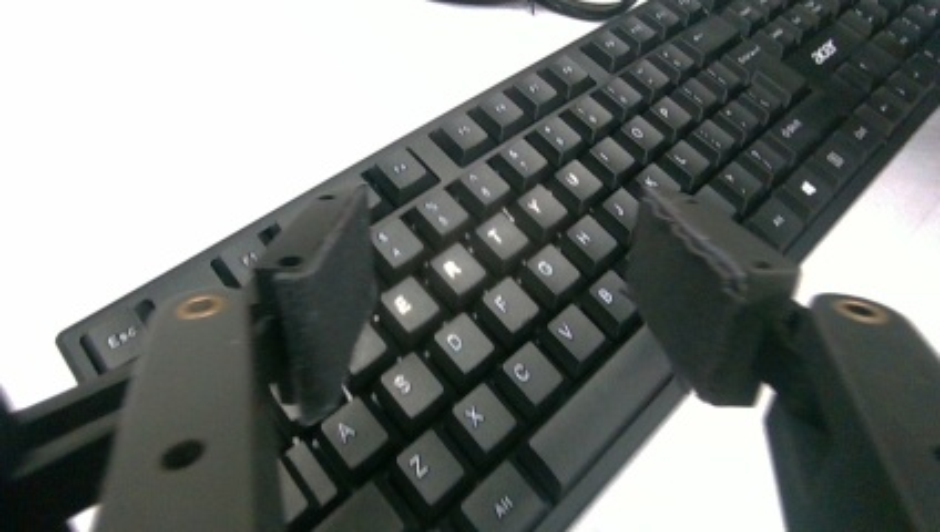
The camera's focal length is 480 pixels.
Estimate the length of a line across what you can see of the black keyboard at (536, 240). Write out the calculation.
Actual size: about 13.1 cm
Opposite edges: (459, 104), (648, 435)
Apparent size = sqrt((648 - 459)^2 + (435 - 104)^2) = 381 px
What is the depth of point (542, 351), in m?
0.143
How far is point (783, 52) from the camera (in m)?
0.224
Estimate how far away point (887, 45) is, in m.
0.240
